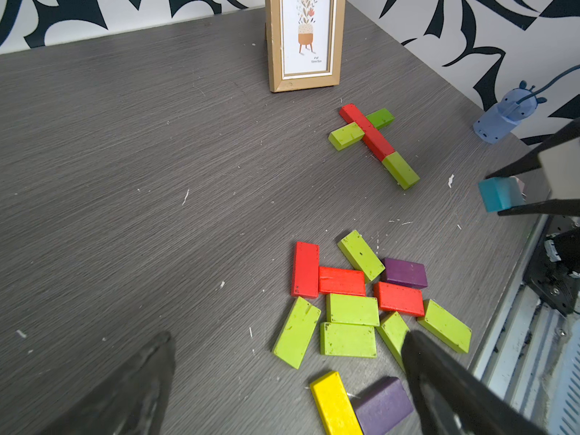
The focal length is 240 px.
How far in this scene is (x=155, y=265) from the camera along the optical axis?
0.268 meters

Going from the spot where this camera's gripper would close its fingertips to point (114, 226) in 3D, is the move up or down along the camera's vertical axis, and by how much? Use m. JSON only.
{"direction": "up", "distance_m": 0.038}

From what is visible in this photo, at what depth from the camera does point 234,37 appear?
1.609ft

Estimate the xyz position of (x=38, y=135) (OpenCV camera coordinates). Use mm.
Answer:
(-324, -99, 302)

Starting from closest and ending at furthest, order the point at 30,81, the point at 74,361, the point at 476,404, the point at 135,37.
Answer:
the point at 476,404 < the point at 74,361 < the point at 30,81 < the point at 135,37

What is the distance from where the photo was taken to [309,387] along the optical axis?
252 mm

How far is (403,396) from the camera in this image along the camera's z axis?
0.256 m

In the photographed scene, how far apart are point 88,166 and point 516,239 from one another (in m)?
0.649

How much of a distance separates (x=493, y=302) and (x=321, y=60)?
0.458 meters

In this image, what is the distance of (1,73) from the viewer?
0.331 metres

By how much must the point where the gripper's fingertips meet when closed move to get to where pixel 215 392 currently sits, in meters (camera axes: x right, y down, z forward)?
(-0.068, 0.106, 0.135)

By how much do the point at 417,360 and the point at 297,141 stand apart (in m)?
0.352

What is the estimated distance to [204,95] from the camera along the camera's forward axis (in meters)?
0.397

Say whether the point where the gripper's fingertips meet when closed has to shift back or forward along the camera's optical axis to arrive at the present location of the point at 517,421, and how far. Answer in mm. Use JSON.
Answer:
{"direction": "back", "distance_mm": 37}

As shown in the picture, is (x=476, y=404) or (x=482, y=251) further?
(x=482, y=251)

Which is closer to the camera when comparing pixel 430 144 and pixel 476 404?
pixel 476 404

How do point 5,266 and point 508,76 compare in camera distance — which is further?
point 508,76

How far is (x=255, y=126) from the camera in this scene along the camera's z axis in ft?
1.285

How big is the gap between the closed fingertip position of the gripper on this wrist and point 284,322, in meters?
0.186

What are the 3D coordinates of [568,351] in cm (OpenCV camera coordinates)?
(37.3, 16.8, 33.8)

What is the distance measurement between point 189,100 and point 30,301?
30.9 cm

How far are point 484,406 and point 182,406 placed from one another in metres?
0.245

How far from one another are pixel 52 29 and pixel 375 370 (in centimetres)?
66.9

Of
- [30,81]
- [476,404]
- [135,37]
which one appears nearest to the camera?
[476,404]

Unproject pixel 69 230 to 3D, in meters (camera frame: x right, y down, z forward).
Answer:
(-0.243, 0.012, 0.262)

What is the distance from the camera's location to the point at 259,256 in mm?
298

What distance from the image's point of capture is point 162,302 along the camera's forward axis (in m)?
0.253
